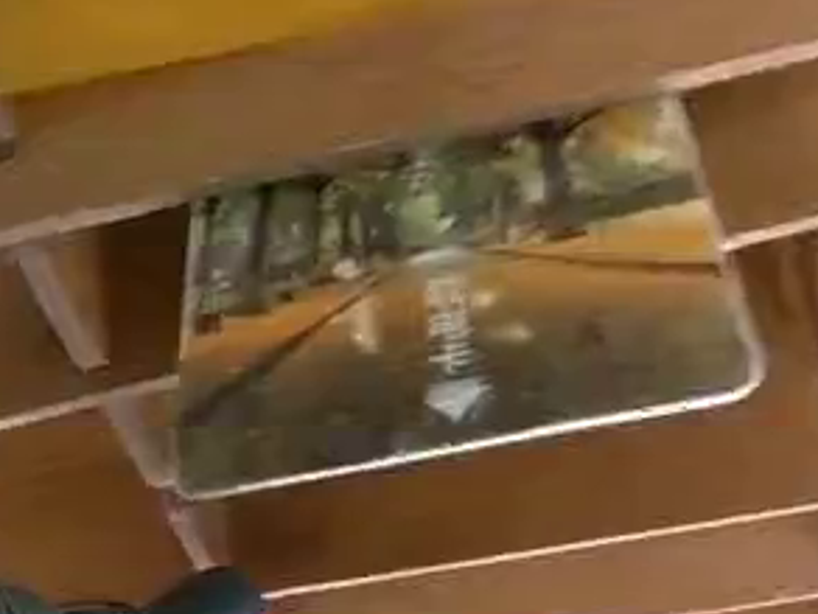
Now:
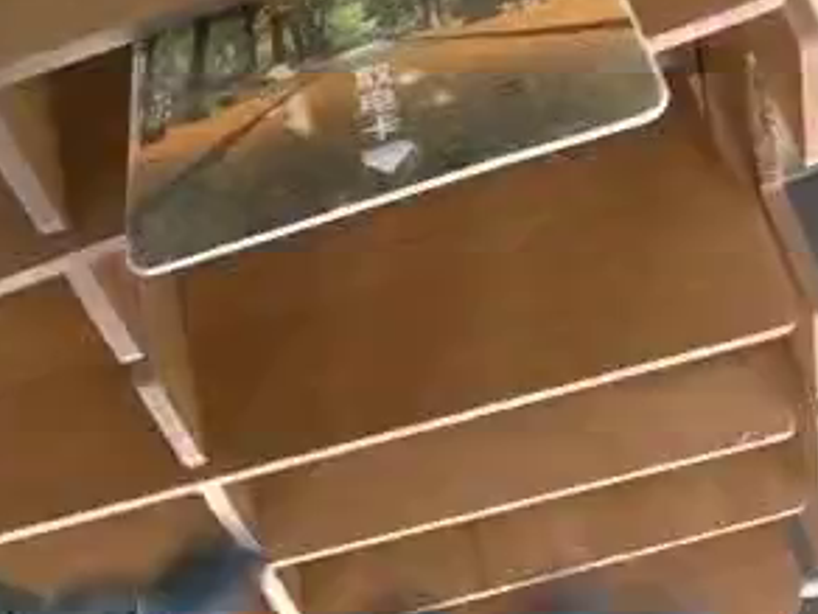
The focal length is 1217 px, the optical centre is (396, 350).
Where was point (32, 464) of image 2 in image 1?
[51, 562]
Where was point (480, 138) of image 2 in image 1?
[554, 391]
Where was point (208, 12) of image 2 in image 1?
[274, 180]
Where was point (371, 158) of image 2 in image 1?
[437, 397]
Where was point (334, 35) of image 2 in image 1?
[406, 231]
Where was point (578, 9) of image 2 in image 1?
[666, 242]
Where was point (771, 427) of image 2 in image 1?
[812, 585]
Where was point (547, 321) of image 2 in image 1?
[591, 466]
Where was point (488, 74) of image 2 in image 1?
[567, 310]
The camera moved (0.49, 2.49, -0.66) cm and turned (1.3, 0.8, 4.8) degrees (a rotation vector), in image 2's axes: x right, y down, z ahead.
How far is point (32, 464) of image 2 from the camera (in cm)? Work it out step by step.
In image 1: (51, 562)
Lens distortion: small
With the camera's turn undone = (51, 562) rotated by (-1.3, -0.8, -4.8) degrees = (51, 621)
Parallax in y = 621 − 464 = 157 px
Pixels from centre = 621 − 350 = 271 px
Depth = (focal length × move down − pixels from centre × move ahead) / parallax = (1217 × 2.49 − 271 × (-0.66)) / 157 = (3030.33 − (-178.86)) / 157 = 3209.19 / 157 = 20.4 cm
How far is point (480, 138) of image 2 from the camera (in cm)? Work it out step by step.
In image 1: (554, 391)
Lens distortion: small
With the camera's turn undone = (554, 391) rotated by (-1.3, -0.8, -4.8) degrees = (541, 406)
Parallax in y = 406 − 138 = 268 px
Pixels from centre = 406 − 350 = 56 px
Depth = (focal length × move down − pixels from centre × move ahead) / parallax = (1217 × 2.49 − 56 × (-0.66)) / 268 = (3030.33 − (-36.96)) / 268 = 3067.29 / 268 = 11.4 cm
